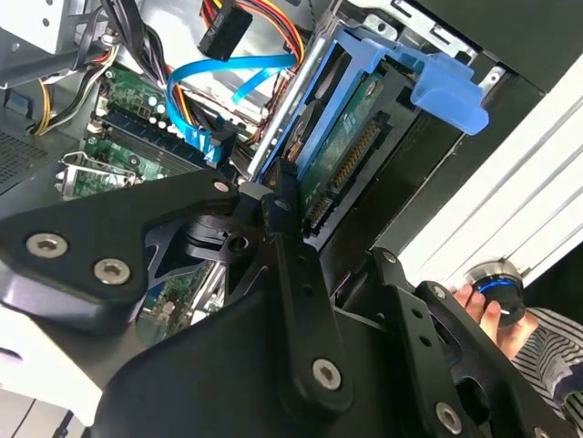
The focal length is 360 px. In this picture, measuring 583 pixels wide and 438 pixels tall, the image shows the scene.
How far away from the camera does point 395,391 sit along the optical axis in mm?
75

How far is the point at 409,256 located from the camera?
1.454 feet

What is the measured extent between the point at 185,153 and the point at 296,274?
287 mm

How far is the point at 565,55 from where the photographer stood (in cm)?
15.9

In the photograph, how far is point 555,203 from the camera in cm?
39.4

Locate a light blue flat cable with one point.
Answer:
(212, 66)

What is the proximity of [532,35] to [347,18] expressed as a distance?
3.20 inches

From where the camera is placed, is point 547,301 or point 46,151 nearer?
point 46,151

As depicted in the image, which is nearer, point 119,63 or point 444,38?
point 444,38

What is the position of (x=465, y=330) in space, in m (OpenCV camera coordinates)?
(0.050, 0.033, 0.103)

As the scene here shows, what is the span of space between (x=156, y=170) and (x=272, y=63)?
7.75 inches

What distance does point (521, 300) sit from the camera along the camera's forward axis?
0.42 metres

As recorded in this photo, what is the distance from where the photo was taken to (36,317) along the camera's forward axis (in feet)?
0.20

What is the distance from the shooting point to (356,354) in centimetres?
8.0

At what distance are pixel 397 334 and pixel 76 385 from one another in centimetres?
6.6

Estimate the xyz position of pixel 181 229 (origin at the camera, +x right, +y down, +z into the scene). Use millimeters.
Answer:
(-30, 3, 100)

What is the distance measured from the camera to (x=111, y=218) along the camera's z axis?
0.08 meters

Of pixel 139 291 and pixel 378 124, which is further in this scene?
pixel 378 124
